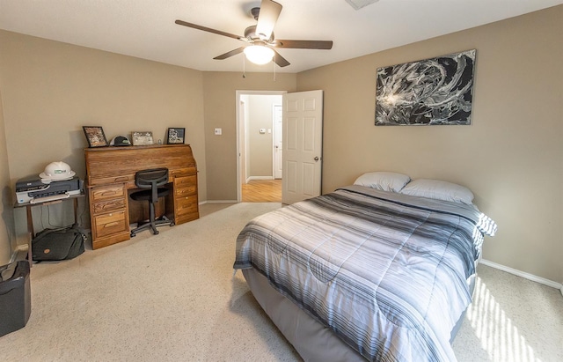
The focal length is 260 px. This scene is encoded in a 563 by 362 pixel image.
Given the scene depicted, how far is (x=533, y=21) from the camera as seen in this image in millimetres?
2342

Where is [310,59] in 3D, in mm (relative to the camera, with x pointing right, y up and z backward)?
(429, 1769, -3828)

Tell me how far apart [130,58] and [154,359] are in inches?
147

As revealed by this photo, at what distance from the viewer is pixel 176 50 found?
3.45m

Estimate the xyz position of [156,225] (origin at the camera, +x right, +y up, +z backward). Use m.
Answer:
(-1.77, -0.64, -3.72)

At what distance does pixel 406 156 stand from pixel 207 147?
3332mm

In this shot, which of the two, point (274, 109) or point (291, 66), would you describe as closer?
point (291, 66)

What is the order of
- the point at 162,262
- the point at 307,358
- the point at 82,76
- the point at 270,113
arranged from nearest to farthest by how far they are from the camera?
1. the point at 307,358
2. the point at 162,262
3. the point at 82,76
4. the point at 270,113

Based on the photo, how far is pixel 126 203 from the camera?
3289 millimetres

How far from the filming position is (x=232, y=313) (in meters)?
2.01

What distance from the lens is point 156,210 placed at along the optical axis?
4086mm

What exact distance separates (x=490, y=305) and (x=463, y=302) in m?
1.07

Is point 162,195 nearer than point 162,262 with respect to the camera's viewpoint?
No

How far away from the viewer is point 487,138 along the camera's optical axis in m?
2.67

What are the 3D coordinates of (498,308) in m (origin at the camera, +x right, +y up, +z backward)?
(1.70, -1.00, -2.06)

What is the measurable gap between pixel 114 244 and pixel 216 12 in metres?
2.84

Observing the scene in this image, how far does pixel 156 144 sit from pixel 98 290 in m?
2.13

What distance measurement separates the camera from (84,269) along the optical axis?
8.64ft

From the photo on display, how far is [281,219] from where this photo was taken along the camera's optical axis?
2113 millimetres

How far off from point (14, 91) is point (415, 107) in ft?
14.8

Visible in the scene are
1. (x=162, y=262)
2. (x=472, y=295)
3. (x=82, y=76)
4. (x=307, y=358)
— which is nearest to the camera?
(x=307, y=358)

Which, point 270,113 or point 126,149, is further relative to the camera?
point 270,113

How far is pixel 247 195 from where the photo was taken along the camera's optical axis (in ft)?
18.7
